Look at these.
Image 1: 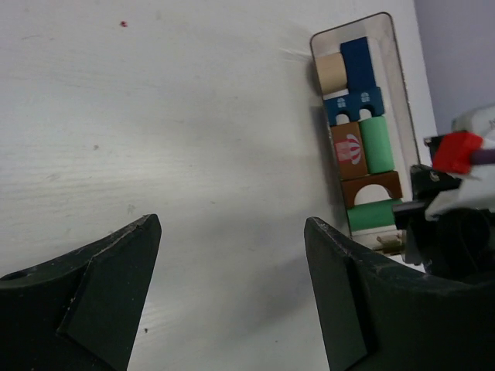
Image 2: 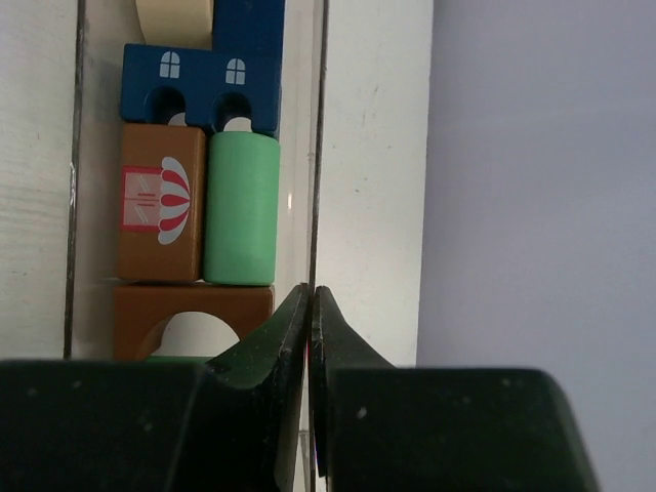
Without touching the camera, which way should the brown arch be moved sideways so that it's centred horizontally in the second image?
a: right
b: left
a
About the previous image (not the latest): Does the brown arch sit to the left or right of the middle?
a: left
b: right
b
